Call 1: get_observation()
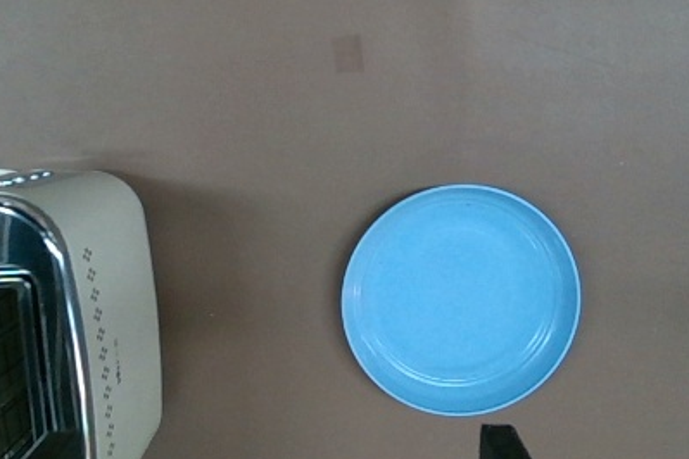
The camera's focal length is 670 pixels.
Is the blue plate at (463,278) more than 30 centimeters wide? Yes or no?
no
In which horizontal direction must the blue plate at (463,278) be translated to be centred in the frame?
left
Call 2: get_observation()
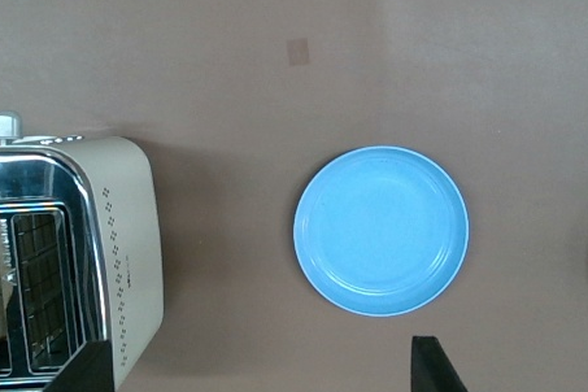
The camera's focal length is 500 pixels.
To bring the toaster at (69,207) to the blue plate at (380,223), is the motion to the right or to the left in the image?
right
